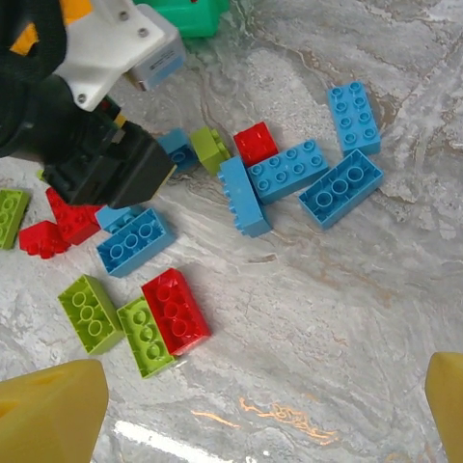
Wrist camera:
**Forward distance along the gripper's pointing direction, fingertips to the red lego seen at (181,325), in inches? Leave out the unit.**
6.9

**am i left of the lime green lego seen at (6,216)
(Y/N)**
N

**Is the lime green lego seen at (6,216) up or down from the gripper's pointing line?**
down

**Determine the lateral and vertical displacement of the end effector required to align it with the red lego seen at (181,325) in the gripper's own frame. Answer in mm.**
left by 65 and down by 127

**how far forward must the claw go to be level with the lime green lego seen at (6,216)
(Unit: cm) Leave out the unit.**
28.9

